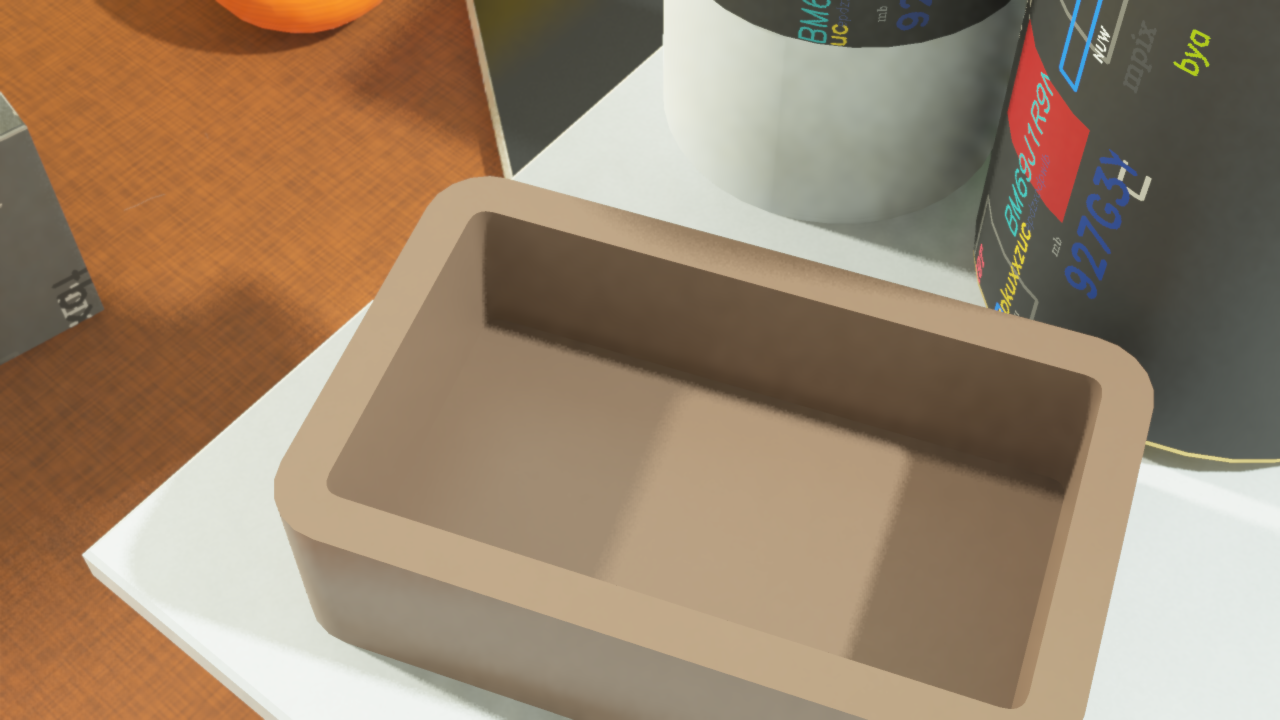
A straight line from the surface at (x=599, y=27) to the tray at (x=709, y=478) would be 13.2 inches long.
The tray at (x=709, y=478) has a depth from the camera of 9.9 inches.
The depth gap between the surface at (x=610, y=681) and the farther surface at (x=509, y=485) is 1.3 inches.
In this photo, of the surface at (x=56, y=122) and the surface at (x=54, y=200), the more distant one is the surface at (x=56, y=122).
The picture puts the surface at (x=403, y=233) at a depth of 20.5 inches.
The surface at (x=302, y=438) is at a depth of 8.9 inches.
